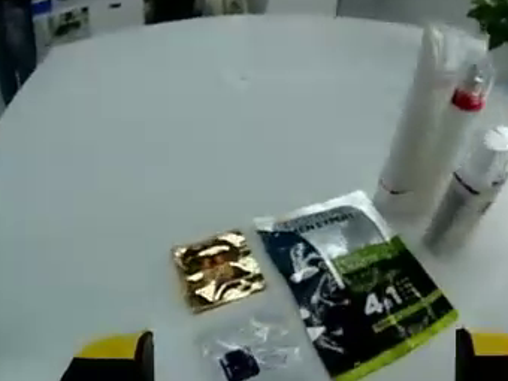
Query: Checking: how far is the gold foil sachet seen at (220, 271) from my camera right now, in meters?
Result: 0.239 meters or so.
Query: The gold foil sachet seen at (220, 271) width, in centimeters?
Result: I'd estimate 5.9 centimeters.
